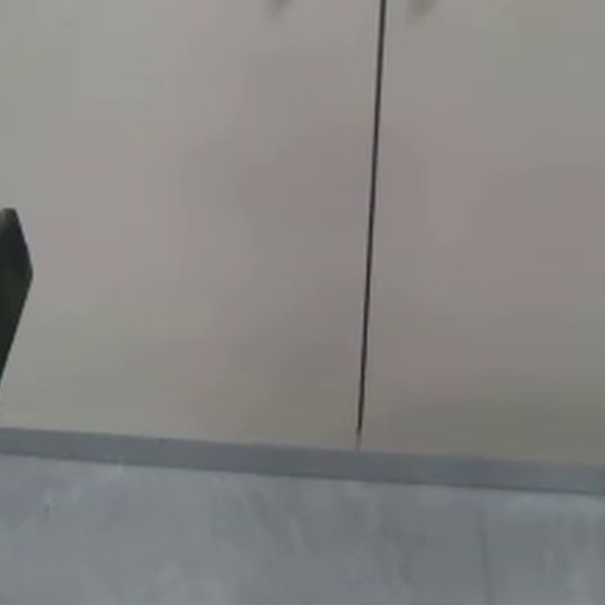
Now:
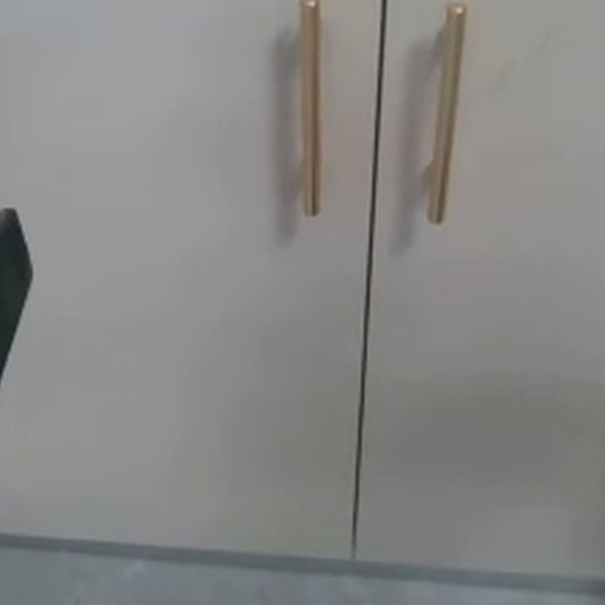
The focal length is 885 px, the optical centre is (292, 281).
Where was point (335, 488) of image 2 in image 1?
[339, 353]
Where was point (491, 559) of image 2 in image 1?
[517, 446]
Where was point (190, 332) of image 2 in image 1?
[168, 139]
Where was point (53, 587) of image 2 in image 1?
[19, 493]
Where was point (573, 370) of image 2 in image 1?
out of view
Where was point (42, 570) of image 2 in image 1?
[7, 476]
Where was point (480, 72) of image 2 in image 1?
out of view
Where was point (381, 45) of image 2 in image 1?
out of view
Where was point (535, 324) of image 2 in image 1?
[578, 118]
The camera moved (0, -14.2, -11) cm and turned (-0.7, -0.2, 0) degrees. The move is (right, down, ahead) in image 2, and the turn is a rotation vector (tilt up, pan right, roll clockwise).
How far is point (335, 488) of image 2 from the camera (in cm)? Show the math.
Same point in image 1: (339, 353)
Lens distortion: small
Corrected for the turn = (339, 353) rotated by (0.7, 0.2, 0) degrees = (342, 342)
Shift in y = 342 − 488 = -146 px
Pixels from centre = 342 − 281 = 61 px
Depth = (focal length × move down − pixels from centre × move ahead) ÷ shift = (885 × (-14.2) − 61 × (-11)) ÷ (-146) = (-12567 − (-671)) ÷ (-146) = -11896 ÷ (-146) = 81.5 cm
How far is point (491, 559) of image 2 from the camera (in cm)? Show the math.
Same point in image 1: (517, 446)
Lens distortion: small
Corrected for the turn = (517, 446) rotated by (0.7, 0.2, 0) degrees = (520, 435)
Shift in y = 435 − 559 = -124 px
Pixels from centre = 435 − 281 = 154 px
Depth = (focal length × move down − pixels from centre × move ahead) ÷ shift = (885 × (-14.2) − 154 × (-11)) ÷ (-124) = (-12567 − (-1694)) ÷ (-124) = -10873 ÷ (-124) = 87.7 cm
